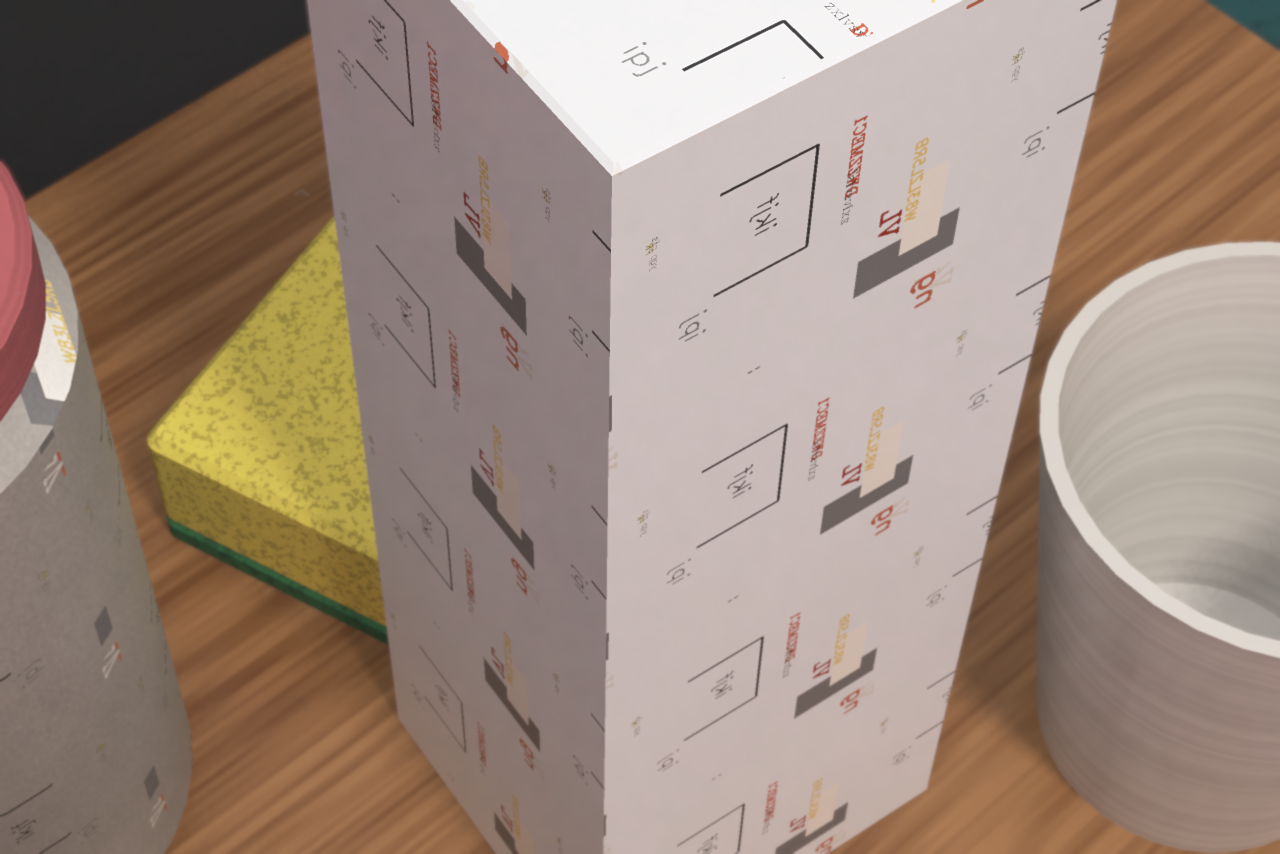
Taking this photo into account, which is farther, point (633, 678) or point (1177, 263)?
point (1177, 263)

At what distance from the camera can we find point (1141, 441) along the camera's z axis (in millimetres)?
438

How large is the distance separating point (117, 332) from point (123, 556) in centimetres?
14.3

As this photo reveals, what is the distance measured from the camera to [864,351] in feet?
1.017

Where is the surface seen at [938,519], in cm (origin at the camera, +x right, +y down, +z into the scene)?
(4.5, 1.4, 36.2)

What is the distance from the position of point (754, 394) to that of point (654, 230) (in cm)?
4.5

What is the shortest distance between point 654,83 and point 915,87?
34mm

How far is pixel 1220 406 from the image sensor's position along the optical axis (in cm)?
43.7

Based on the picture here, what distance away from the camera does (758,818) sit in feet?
1.328

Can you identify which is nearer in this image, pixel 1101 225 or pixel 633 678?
pixel 633 678

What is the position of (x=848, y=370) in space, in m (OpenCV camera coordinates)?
(0.027, -0.007, 0.311)

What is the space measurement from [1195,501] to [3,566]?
22.9 centimetres

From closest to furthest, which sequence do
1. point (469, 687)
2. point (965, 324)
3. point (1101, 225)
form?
point (965, 324) → point (469, 687) → point (1101, 225)

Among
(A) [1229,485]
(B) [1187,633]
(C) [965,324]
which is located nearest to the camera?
(C) [965,324]

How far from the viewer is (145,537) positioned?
478mm

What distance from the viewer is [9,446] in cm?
32.8

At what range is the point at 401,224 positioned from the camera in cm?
31.5

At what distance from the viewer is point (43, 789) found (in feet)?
1.246

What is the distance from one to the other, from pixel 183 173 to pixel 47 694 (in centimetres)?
19.9

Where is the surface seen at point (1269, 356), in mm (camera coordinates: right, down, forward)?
(113, -13, 428)

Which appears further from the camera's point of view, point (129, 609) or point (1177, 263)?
point (1177, 263)

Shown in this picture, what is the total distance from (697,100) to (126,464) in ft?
0.862

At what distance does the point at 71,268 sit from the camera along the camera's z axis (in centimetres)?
52.0
